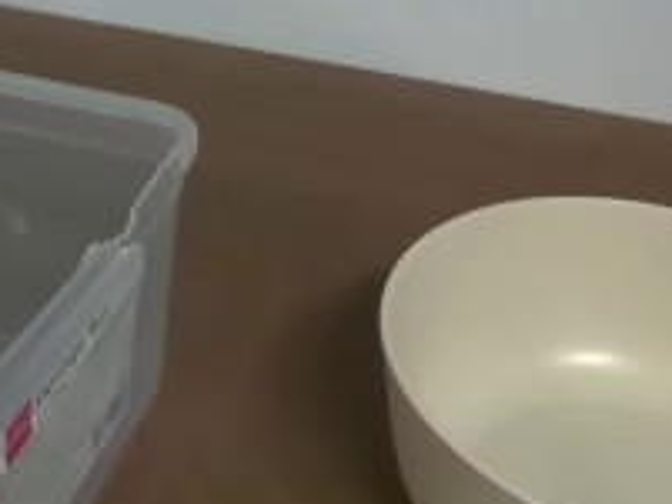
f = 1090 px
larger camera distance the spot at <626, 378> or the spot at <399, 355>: spot at <626, 378>
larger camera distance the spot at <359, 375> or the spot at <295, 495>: spot at <359, 375>
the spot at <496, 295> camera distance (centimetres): 37.3
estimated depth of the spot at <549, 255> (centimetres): 37.9
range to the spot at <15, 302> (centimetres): 38.1
